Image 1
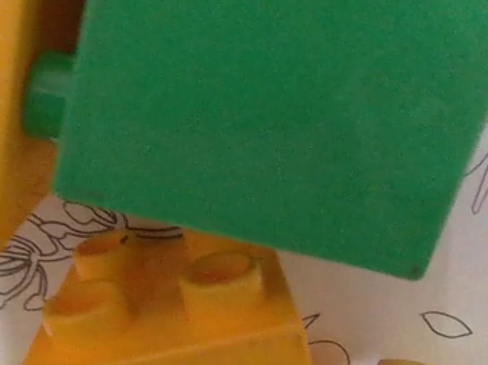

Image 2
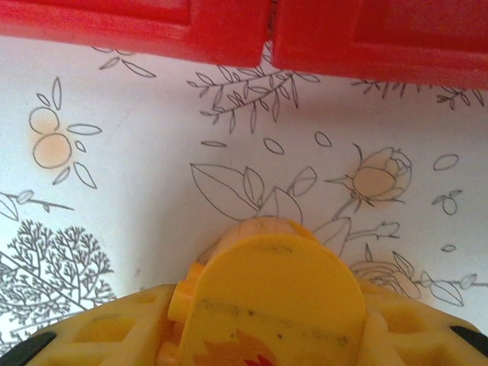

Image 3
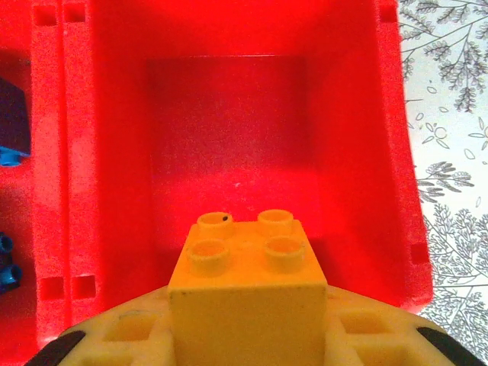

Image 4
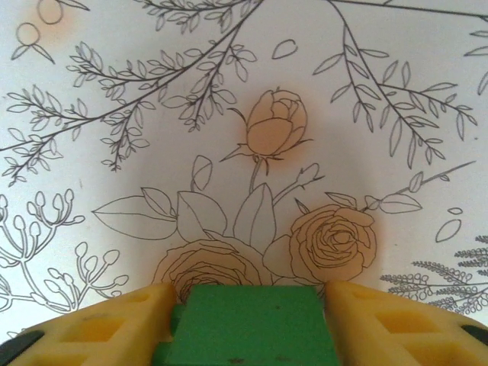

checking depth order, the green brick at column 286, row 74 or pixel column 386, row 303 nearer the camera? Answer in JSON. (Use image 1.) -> {"result": "green brick at column 286, row 74"}
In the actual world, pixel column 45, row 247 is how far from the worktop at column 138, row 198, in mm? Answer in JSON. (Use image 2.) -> {"result_mm": 35}
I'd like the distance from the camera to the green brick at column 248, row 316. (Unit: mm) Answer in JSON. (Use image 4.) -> {"result_mm": 78}
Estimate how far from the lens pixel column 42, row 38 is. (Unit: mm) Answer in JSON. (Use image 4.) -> {"result_mm": 80}
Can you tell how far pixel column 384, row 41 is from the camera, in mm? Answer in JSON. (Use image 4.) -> {"result_mm": 77}
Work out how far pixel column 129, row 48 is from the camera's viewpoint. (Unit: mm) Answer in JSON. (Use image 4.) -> {"result_mm": 80}
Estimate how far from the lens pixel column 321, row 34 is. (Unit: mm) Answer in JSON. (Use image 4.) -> {"result_mm": 77}
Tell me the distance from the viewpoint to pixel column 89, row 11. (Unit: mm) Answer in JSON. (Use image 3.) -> {"result_mm": 98}
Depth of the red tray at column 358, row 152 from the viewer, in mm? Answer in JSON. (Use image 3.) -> {"result_mm": 129}
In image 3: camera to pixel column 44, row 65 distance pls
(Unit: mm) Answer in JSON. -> {"result_mm": 96}
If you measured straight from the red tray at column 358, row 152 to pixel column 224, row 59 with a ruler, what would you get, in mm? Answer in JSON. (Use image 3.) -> {"result_mm": 101}
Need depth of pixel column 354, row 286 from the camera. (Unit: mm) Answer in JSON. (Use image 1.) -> {"result_mm": 91}
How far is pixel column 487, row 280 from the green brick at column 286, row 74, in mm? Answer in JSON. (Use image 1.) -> {"result_mm": 64}
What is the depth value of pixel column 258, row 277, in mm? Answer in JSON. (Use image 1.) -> {"result_mm": 60}
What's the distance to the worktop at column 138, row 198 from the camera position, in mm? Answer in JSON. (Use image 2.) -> {"result_mm": 95}
